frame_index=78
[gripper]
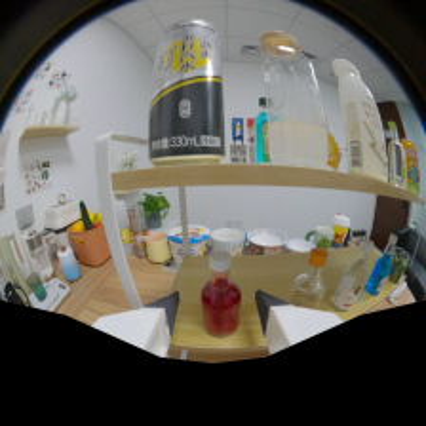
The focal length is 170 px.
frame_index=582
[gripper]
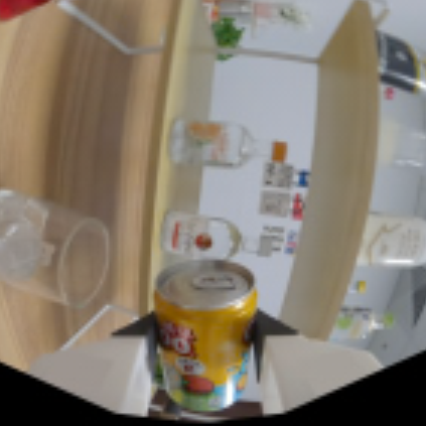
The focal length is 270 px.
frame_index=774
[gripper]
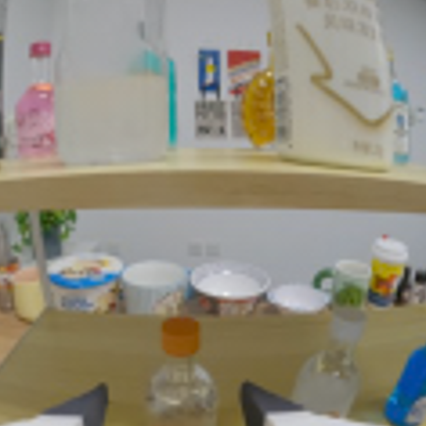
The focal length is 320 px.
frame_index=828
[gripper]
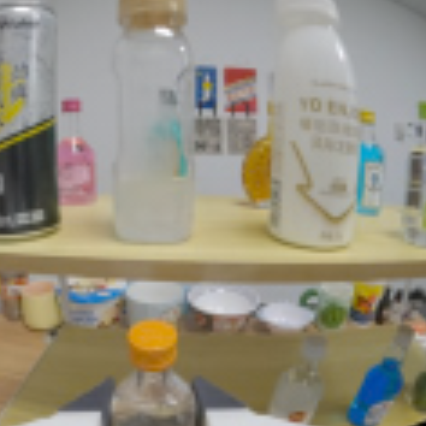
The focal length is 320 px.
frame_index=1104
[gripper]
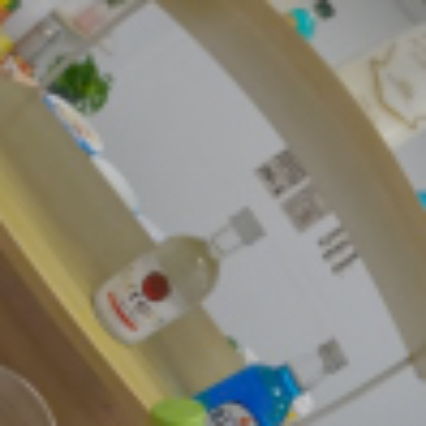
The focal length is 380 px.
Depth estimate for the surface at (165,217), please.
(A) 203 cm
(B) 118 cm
(A) 203 cm
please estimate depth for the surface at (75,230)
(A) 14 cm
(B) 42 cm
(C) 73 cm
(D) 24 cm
(D) 24 cm
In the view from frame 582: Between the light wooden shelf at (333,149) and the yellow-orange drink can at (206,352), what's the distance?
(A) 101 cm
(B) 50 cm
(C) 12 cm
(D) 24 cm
(D) 24 cm
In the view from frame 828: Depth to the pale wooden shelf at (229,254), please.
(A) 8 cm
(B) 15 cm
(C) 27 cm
(B) 15 cm
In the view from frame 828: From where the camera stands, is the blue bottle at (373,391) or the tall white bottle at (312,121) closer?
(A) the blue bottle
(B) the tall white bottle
(B) the tall white bottle
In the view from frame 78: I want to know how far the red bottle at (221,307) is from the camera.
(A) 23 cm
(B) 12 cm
(B) 12 cm
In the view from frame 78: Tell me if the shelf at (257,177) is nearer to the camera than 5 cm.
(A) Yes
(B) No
(B) No
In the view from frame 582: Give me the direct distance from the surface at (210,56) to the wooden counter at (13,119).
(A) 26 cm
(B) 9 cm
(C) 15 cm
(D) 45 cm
(A) 26 cm
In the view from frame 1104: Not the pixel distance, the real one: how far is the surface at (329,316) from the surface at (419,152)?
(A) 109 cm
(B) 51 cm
(A) 109 cm
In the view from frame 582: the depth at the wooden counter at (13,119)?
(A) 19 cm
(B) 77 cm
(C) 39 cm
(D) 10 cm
(A) 19 cm
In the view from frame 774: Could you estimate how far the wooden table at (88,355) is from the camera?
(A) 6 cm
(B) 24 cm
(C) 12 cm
(B) 24 cm
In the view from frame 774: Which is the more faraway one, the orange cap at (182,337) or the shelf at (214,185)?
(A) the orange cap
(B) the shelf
(A) the orange cap
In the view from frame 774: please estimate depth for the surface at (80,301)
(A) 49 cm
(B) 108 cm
(A) 49 cm
